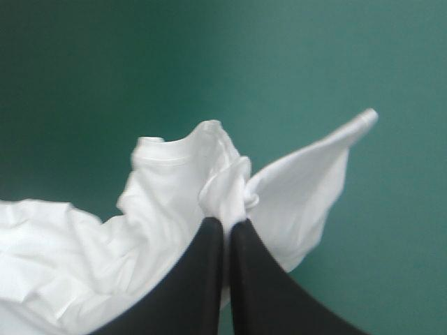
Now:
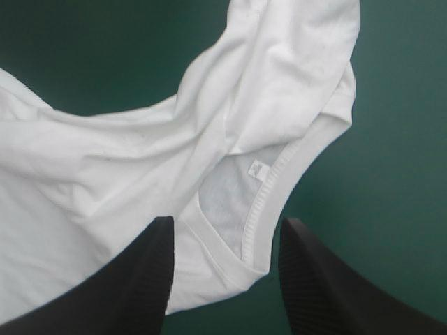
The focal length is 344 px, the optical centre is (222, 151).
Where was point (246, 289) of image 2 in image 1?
out of view
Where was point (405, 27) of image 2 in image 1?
[373, 185]
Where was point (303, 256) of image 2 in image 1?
on the gripper
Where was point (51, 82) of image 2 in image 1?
[80, 191]
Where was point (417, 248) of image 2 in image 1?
out of view
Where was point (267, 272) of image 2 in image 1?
out of view
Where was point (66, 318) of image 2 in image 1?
on the gripper
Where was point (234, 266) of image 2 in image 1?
out of view
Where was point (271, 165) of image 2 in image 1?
hidden
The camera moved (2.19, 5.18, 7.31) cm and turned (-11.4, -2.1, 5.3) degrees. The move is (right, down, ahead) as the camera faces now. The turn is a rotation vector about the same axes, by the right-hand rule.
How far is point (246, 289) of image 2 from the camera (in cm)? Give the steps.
Match in image 1: out of view, so can't triangulate
Depth ≈ 30.7 cm
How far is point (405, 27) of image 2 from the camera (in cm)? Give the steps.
Match in image 1: (373, 185)
Lens distortion: small
Without the rotation = (373, 185) rotated by (11.4, 2.1, -5.3) degrees = (388, 101)
Parallax in y = 101 − 27 = 74 px
Pixels from centre = 101 − 151 = -50 px
Depth = (focal length × move down − pixels from centre × move ahead) ÷ parallax = (344 × 5.18 − (-50) × 7.31) ÷ 74 = (1781.92 − (-365.5)) ÷ 74 = 2147.42 ÷ 74 = 29.0 cm
